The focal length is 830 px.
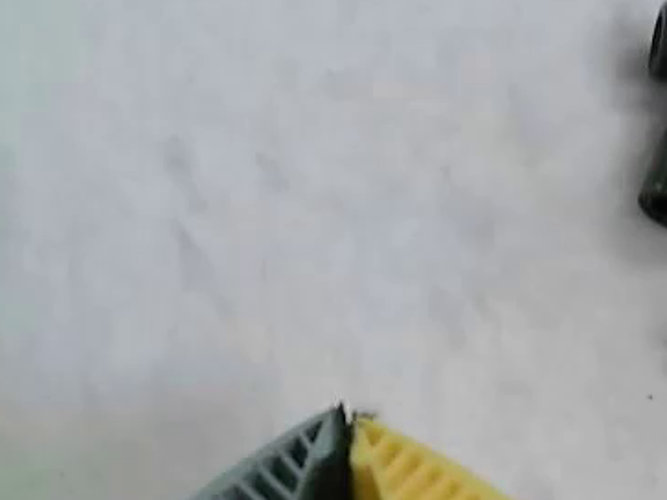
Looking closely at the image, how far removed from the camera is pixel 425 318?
178mm

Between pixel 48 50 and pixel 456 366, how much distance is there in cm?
13.3

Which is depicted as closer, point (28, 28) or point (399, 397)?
point (399, 397)

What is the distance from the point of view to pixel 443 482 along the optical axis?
10.3cm

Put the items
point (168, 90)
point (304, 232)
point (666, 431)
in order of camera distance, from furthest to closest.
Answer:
point (168, 90)
point (304, 232)
point (666, 431)

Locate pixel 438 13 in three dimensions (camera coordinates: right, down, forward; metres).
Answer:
(0.026, -0.059, 0.206)

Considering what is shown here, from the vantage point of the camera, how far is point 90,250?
19.8cm

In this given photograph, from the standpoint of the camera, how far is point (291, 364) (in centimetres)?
18.0

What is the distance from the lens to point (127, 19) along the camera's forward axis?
0.221 metres

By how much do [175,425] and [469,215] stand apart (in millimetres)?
78

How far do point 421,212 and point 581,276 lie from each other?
0.038 meters

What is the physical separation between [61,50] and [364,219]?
0.094m

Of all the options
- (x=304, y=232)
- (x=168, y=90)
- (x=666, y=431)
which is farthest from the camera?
(x=168, y=90)

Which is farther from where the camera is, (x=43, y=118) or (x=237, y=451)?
(x=43, y=118)

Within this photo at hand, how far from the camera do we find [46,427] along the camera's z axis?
0.601 ft

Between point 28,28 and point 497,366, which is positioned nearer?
point 497,366

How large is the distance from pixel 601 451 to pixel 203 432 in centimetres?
8.2

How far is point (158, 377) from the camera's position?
0.602 ft

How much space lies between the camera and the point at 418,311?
17.9cm

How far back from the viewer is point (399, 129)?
7.74 inches

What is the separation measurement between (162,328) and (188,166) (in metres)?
0.040

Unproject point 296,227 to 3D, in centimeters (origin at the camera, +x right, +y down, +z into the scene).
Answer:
(-0.8, -0.5, 19.2)

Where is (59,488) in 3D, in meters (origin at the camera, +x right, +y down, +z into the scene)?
(-0.057, 0.050, 0.178)
